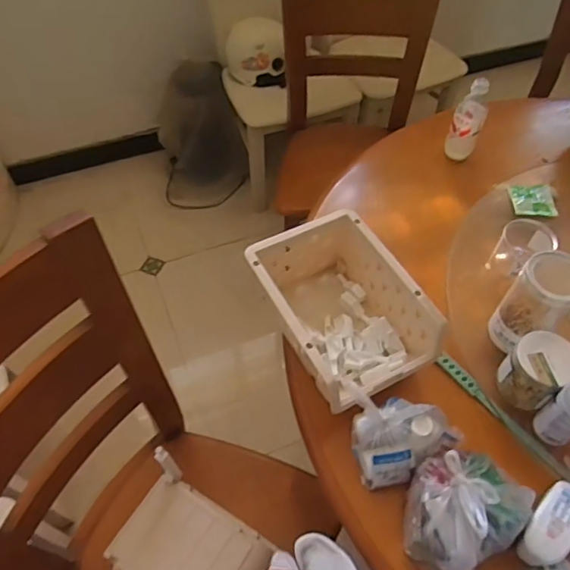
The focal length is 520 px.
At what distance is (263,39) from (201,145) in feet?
1.521

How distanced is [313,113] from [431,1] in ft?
1.780

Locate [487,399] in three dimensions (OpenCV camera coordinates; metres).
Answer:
(0.301, 0.170, 0.778)

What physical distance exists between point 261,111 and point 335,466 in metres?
1.355

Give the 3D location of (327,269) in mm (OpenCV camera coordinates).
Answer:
(75, -28, 932)

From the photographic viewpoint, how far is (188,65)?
184.3cm

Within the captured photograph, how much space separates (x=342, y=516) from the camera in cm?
71.5

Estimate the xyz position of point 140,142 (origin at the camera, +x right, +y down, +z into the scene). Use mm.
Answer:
(-568, -562, 2059)

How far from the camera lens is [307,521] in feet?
3.271

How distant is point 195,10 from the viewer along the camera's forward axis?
183.0 cm

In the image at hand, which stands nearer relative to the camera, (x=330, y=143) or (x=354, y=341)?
(x=354, y=341)

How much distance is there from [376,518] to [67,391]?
0.504 metres

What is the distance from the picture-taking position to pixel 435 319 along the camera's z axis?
2.415 ft

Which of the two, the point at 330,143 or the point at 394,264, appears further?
the point at 330,143

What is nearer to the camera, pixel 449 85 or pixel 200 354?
pixel 200 354

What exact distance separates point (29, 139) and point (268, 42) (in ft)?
3.491

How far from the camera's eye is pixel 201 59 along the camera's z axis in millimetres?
1924

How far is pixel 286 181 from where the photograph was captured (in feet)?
5.898

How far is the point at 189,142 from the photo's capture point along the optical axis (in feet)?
6.640

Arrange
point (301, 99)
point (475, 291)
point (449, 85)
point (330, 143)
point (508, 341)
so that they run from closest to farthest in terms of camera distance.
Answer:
point (508, 341)
point (475, 291)
point (301, 99)
point (330, 143)
point (449, 85)

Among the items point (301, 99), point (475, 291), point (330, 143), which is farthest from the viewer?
point (330, 143)

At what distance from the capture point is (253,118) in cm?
179.1

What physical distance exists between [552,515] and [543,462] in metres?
0.114
